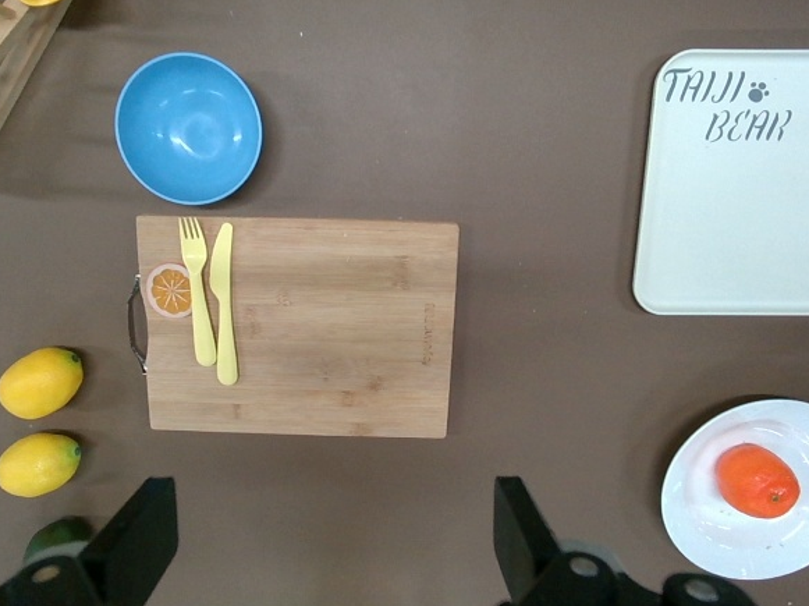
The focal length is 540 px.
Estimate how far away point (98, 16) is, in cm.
52.0
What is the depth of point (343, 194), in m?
0.553
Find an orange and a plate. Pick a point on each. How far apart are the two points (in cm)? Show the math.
Orange: at (758, 481), depth ≈ 56.1 cm
Plate: at (708, 509), depth ≈ 61.6 cm
Difference across the image ≈ 5.5 cm
Depth difference = 61.6 − 56.1 = 5.5 cm
Distance = √(difference across the image² + depth difference²) = √(5.5² + 5.5²) = 7.8 cm
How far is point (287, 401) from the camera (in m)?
0.588
